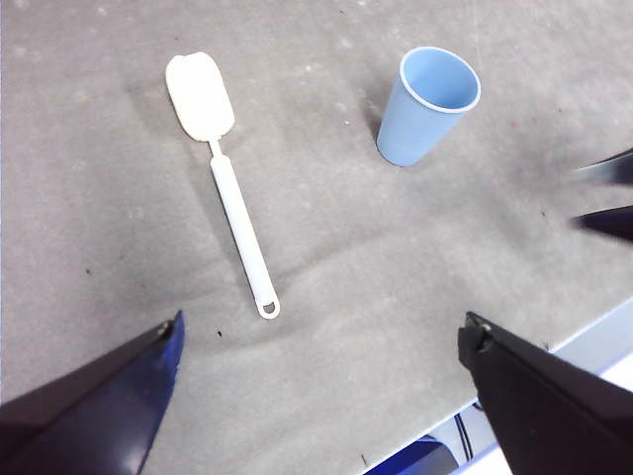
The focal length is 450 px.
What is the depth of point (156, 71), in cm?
50.2
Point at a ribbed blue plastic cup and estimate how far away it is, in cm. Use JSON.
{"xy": [436, 89], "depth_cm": 45.1}
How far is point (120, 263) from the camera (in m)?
0.395
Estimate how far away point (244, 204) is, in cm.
43.1
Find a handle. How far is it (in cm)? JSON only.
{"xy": [267, 301], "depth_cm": 40.0}
